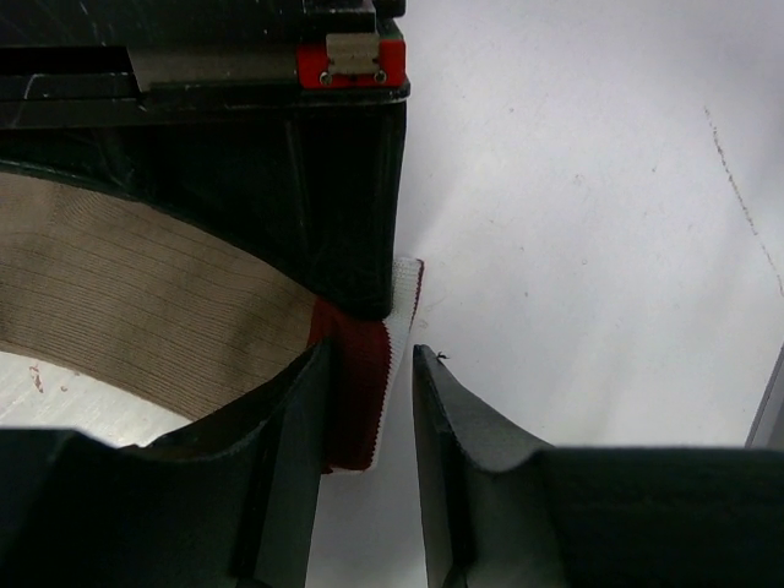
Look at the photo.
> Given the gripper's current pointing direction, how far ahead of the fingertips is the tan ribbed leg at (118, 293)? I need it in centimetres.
~1.8 cm
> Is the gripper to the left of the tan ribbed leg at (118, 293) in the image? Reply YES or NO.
NO
